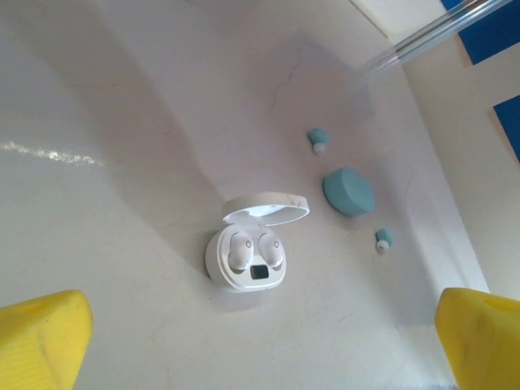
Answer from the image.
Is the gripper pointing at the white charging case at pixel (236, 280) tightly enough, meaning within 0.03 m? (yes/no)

No

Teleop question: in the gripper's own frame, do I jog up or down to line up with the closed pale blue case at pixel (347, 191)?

It's down.

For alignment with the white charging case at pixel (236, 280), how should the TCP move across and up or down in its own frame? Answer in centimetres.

Move the gripper 1.4 cm to the left and 6.4 cm down.

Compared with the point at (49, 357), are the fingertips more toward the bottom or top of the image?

The fingertips are nearer the top of the image than the point at (49, 357).

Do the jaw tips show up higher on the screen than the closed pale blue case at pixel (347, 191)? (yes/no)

No.

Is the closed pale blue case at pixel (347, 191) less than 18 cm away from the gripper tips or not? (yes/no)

No

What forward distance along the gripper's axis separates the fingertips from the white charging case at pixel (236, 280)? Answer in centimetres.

Around 8.2 cm to go.

